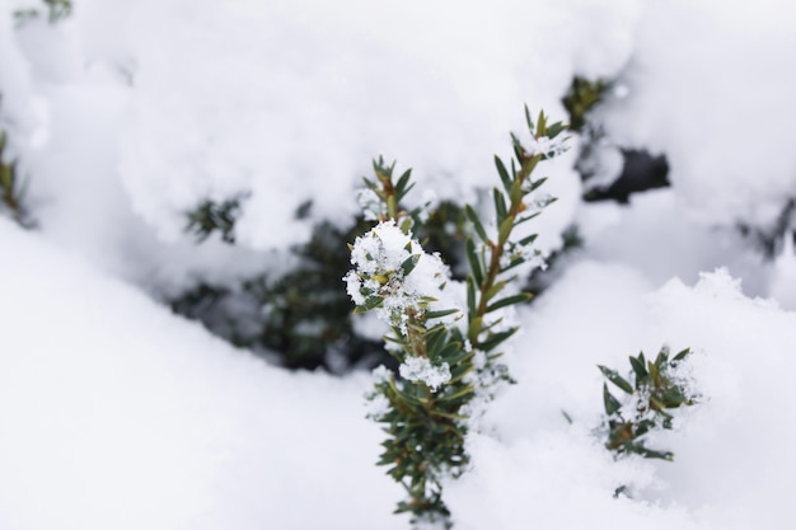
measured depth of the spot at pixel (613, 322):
47.1cm
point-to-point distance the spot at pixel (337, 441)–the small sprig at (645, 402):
18.9cm
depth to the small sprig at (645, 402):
32.4cm
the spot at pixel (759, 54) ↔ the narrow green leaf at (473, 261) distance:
25.1cm
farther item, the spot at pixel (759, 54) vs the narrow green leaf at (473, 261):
the spot at pixel (759, 54)
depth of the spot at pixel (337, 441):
45.1cm
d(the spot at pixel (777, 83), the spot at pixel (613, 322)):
16.6cm
